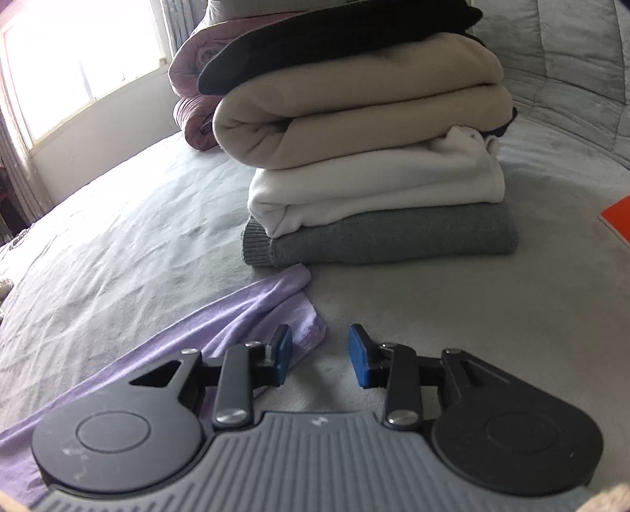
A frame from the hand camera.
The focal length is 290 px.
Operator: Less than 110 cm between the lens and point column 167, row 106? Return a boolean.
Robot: false
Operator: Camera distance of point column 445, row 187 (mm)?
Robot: approx. 167 mm
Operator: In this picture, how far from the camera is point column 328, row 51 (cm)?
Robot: approx. 13.3 cm
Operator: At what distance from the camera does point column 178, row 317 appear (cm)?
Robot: approx. 19.8 cm
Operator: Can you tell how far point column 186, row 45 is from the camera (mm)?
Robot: approx. 520 mm
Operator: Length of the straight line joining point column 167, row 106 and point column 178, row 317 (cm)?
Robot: approx. 224.6 cm
